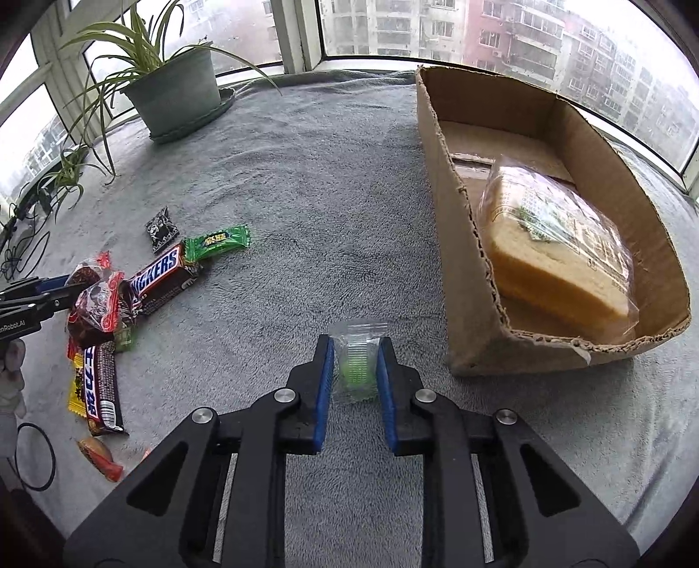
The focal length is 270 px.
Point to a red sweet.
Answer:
[98,452]

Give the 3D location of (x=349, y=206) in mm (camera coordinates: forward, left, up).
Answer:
(183, 1, 48)

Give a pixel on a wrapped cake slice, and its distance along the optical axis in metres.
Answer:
(555, 245), 0.106 metres

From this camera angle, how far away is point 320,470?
0.335 ft

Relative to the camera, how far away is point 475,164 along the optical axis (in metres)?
0.196

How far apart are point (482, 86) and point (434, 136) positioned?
15.3 cm

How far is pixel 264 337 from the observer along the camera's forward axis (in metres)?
0.139

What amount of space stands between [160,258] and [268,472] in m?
0.164

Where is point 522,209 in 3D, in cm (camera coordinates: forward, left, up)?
(11.7, -8.9, 3.5)

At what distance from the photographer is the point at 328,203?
18.7 centimetres

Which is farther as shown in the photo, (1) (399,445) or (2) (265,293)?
(2) (265,293)

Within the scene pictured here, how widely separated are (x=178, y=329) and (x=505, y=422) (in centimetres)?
17.7

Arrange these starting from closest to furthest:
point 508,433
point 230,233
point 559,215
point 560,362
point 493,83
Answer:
point 508,433
point 560,362
point 559,215
point 230,233
point 493,83

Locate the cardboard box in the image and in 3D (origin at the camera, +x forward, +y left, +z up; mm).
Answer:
(455, 262), at (115, -47, 6)

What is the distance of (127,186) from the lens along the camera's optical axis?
24.9 centimetres

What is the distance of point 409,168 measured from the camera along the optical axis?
0.663 feet

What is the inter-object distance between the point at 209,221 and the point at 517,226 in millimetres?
210

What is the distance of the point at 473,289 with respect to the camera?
3.52 inches

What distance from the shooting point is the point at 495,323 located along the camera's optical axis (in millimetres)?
72

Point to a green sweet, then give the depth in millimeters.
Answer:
(356,363), 115 millimeters

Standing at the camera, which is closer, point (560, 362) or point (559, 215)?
point (560, 362)

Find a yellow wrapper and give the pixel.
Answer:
(77,393)
